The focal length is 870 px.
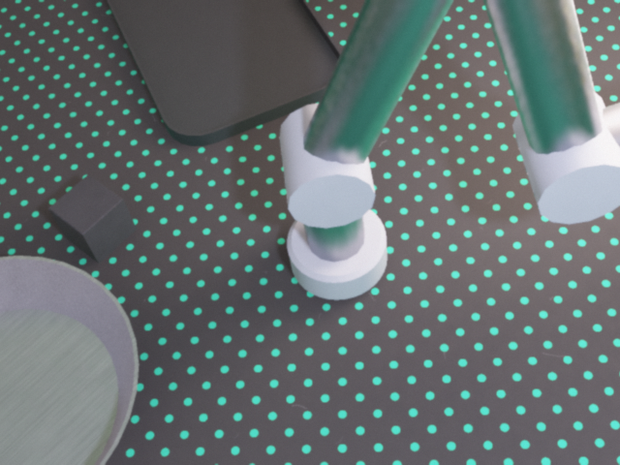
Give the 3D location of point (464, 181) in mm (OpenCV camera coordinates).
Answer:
(138, -45, 777)

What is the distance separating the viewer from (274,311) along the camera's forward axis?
72.1cm

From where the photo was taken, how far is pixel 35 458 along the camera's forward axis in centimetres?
66.6

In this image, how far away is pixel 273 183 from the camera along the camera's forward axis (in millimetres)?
797

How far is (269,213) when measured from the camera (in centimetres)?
77.9

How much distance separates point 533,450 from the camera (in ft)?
2.076

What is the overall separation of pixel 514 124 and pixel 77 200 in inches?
14.81

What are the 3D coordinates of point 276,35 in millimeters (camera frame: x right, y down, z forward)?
(-34, -204, 903)

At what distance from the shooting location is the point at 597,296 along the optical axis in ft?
2.290

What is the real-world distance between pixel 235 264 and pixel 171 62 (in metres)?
0.260

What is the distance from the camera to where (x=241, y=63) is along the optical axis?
2.903 feet

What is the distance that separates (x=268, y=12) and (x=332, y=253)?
34.7 centimetres

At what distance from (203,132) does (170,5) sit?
0.191m

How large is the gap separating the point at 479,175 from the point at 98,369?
0.366 meters

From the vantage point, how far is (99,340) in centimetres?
71.8

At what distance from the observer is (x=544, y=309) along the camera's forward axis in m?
0.697

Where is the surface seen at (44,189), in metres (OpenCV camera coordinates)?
(-0.248, -0.040, 0.821)
